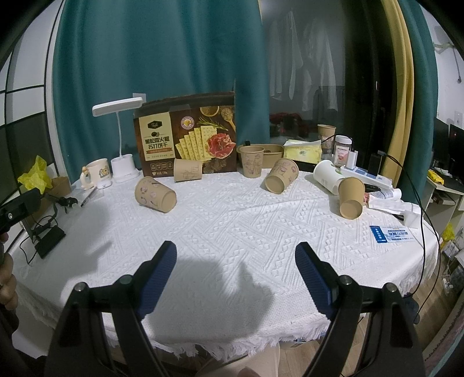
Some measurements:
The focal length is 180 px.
- In the camera image, the lamp located at x=123, y=166 is present on which side of the plain cup located at x=252, y=155: left or right?
- left
- Drawing a vertical divider line midway between the mug located at x=97, y=169 and the plain cup located at x=252, y=155, which side of it is the mug located at x=97, y=169 on, right or left?
- left
